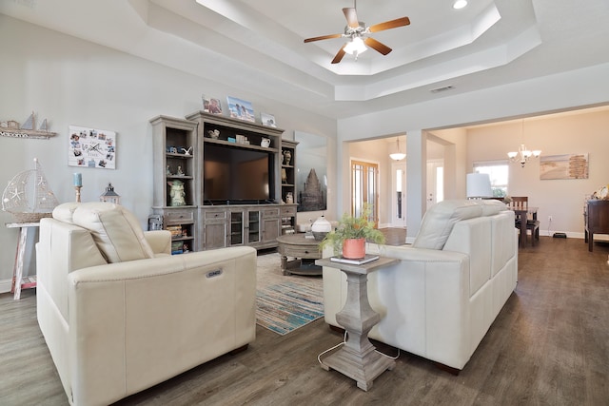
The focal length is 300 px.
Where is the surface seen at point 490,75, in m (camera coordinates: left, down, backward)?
(-3.01, -2.06, -4.88)

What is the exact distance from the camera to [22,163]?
3328 mm

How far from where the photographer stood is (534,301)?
9.59 ft

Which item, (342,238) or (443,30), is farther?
(443,30)

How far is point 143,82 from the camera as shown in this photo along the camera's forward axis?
4207 mm

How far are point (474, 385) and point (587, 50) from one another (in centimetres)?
479

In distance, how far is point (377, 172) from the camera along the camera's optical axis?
31.9 feet

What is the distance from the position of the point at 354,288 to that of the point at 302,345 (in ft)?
2.24

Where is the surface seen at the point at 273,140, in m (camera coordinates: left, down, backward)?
(0.58, -1.17, -5.64)

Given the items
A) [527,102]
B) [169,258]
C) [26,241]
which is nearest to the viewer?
[169,258]

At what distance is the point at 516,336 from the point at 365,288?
4.54 feet

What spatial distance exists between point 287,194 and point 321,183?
129 centimetres

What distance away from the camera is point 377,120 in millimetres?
6941

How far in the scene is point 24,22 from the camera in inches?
130

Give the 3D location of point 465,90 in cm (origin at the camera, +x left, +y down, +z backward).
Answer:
(-298, -208, -558)

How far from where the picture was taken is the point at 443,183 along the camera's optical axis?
8.80 meters

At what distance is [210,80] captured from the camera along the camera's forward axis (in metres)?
4.94

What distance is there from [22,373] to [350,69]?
555cm

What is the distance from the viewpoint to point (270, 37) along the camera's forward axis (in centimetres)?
414

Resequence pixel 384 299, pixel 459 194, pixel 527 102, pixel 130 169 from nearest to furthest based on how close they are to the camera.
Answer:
pixel 384 299
pixel 130 169
pixel 527 102
pixel 459 194

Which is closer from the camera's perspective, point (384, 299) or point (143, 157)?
point (384, 299)

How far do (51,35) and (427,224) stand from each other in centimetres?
452

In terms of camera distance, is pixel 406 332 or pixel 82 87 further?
pixel 82 87
